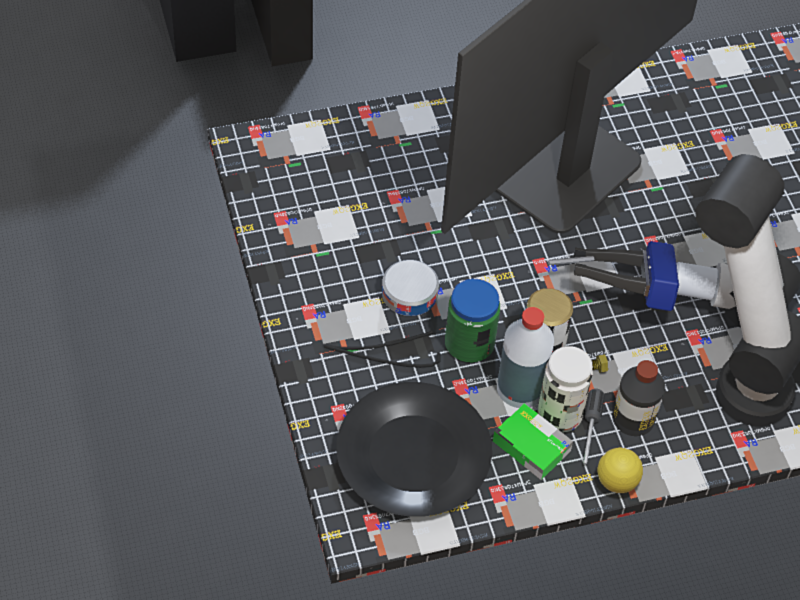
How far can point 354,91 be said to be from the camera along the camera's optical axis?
3.912m

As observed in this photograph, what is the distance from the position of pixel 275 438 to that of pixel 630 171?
97.5 cm

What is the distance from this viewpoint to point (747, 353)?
7.935 ft

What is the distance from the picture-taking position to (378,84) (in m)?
3.928

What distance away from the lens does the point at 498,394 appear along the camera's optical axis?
2.541m

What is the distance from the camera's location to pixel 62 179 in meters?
3.731

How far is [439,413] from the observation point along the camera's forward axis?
8.228 ft

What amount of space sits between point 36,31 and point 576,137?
1.754m

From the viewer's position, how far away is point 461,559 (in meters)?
3.244

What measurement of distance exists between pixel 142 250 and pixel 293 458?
1.949 feet

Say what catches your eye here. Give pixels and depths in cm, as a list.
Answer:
- plate [414,449]: 247.6 cm
- monitor [544,97]: 253.9 cm

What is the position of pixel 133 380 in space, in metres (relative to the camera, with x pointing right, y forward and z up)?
(-0.527, 3.443, -0.159)

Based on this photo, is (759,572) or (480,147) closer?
(480,147)

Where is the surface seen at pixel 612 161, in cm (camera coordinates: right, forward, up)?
(34.1, 279.5, 22.3)

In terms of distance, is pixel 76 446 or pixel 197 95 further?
pixel 197 95

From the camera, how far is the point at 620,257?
8.556 ft

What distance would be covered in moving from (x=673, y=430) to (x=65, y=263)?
1560 millimetres

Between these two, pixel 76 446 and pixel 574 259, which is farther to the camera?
pixel 76 446
